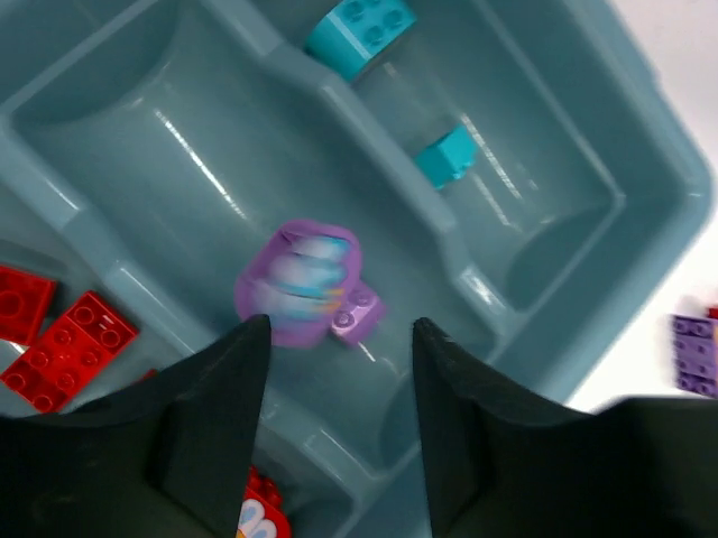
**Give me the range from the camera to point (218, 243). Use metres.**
It's about 0.243 metres away.

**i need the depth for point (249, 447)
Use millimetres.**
Roughly 123 millimetres.

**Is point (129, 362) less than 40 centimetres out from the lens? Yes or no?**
Yes

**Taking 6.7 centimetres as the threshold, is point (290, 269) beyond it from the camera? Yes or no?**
Yes

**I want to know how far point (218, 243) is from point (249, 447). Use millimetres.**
Estimated: 144 millimetres.

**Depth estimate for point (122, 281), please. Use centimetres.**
Its depth is about 17.3 centimetres.

